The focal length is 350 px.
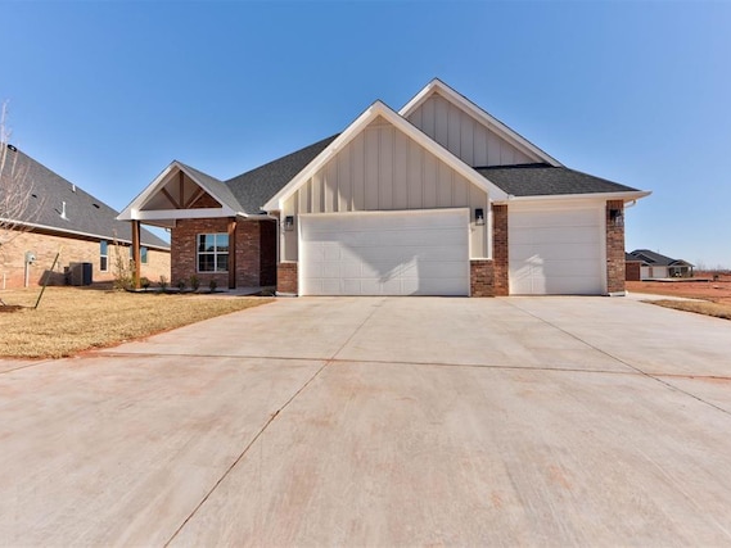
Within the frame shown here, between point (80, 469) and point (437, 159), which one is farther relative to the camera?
point (437, 159)

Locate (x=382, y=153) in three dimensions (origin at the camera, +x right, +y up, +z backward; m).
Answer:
(0.51, 3.81, -11.05)

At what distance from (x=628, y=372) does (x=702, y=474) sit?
1977 mm

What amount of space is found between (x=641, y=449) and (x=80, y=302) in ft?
41.8

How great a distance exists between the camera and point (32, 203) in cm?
1655

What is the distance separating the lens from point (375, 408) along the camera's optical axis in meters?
2.87

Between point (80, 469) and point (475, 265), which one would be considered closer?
point (80, 469)

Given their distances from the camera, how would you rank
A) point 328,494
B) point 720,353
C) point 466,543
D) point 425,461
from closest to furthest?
point 466,543 → point 328,494 → point 425,461 → point 720,353

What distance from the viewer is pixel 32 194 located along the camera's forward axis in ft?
55.5

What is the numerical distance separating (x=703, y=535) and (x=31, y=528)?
3.02m

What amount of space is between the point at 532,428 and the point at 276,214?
10.7 metres

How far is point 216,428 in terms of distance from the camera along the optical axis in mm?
2518

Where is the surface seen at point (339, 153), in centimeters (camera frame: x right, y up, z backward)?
(-84, 388, -1121)

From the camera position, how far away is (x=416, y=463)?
211cm

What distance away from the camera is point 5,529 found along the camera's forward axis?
5.11 ft

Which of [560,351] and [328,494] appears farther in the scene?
[560,351]

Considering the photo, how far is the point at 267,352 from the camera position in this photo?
4579 millimetres

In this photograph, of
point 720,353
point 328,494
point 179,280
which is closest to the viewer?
point 328,494

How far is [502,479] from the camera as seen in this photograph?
197 centimetres

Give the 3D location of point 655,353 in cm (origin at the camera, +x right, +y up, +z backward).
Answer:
(370, -101, -459)

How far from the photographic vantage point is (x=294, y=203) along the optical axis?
11445 mm

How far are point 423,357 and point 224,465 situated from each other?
2.78 m

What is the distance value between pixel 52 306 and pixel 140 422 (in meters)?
9.39
